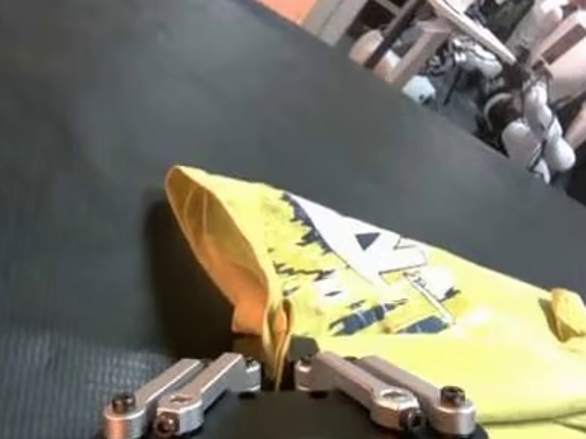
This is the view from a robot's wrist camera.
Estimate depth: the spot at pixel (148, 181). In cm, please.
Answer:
26.1
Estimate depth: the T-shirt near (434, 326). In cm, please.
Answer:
31.6
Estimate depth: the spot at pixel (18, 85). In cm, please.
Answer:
24.6
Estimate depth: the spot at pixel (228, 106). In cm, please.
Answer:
35.9
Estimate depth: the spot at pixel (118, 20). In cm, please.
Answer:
34.3
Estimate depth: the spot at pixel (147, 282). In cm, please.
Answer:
21.9
